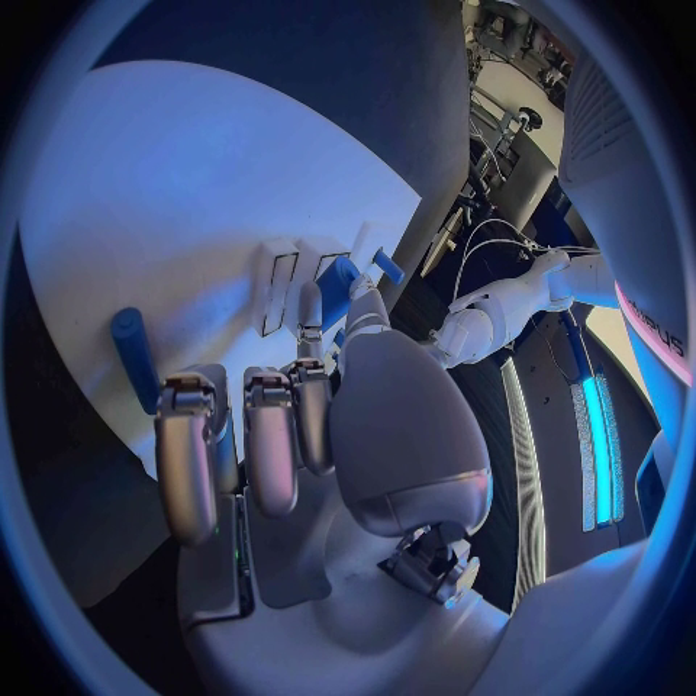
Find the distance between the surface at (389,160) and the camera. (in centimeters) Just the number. 14.1
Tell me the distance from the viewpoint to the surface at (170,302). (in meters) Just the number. 0.070
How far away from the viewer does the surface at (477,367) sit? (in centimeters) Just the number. 208.0
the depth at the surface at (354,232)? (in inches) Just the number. 6.7
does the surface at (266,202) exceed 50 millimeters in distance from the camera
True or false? True
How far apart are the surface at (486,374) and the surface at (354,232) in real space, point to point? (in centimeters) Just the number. 273.9
